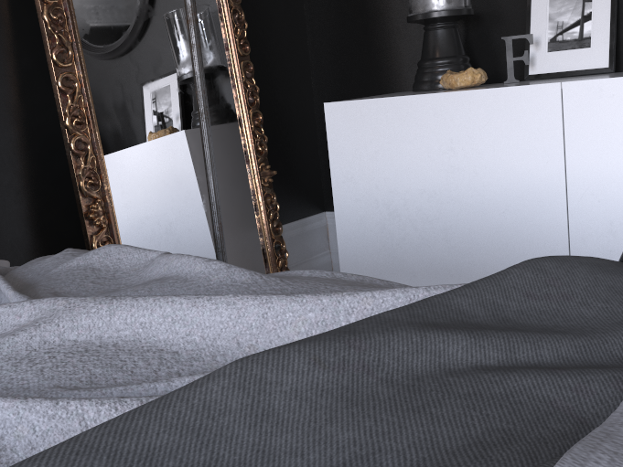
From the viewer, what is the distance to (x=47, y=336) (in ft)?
2.99

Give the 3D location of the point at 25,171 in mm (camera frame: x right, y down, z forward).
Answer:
(-960, -209, 2691)

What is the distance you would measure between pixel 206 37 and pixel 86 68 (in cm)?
62

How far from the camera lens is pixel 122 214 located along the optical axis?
2820 millimetres

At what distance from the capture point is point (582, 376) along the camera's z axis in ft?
2.21

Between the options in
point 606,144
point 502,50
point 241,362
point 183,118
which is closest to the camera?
point 241,362

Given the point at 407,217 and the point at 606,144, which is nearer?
the point at 606,144

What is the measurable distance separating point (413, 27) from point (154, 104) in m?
1.26

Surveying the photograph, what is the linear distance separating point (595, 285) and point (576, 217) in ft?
5.90

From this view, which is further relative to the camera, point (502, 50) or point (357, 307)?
point (502, 50)

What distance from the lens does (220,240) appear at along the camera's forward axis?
2482 mm

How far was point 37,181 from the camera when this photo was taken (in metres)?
2.73

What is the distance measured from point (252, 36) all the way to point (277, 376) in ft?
10.2

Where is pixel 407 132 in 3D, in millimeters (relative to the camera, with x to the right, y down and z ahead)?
(346, -366, 2932)

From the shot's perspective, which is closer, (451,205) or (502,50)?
(451,205)

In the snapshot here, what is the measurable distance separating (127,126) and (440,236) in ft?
3.89

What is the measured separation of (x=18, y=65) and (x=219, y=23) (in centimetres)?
90

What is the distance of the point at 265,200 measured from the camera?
3.40 m

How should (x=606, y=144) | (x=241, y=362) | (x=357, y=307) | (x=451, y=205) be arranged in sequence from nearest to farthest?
(x=241, y=362) < (x=357, y=307) < (x=606, y=144) < (x=451, y=205)

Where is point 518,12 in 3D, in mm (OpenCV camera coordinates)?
(828, -888, 3268)

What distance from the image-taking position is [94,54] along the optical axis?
2763 mm

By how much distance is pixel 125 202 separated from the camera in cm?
284

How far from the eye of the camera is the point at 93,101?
2.75 meters
